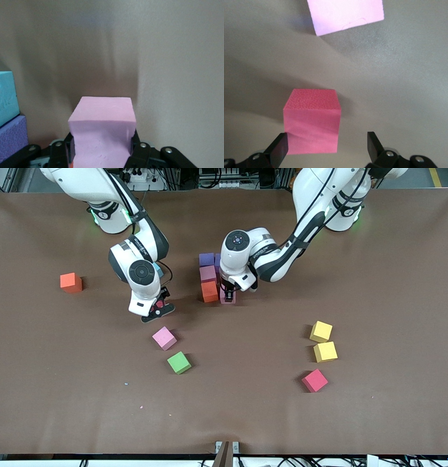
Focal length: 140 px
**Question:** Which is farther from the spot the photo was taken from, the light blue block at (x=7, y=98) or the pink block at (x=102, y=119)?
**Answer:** light blue block

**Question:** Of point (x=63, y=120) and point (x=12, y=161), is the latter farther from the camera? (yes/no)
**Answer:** No.

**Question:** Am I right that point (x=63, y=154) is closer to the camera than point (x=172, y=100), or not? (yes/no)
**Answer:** Yes.

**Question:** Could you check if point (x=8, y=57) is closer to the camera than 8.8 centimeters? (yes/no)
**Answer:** No.

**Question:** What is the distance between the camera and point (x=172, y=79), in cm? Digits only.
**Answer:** 17.1

